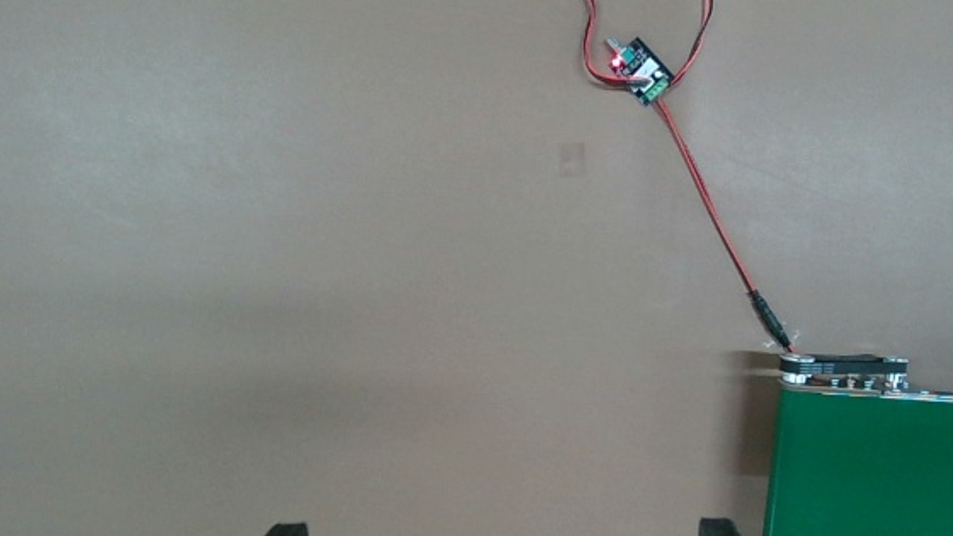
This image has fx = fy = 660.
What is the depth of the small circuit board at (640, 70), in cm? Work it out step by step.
Actual span ≈ 6.4 cm
Edge pixels: (613, 39), (661, 94)
Span in pixels = √((661 − 613)² + (94 − 39)²) = 73 px
Depth = focal length × actual span / span in pixels = 660 × 6.4 / 73 = 57.9 cm
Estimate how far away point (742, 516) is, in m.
0.621
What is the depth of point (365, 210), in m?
0.579
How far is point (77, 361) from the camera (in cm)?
58.4
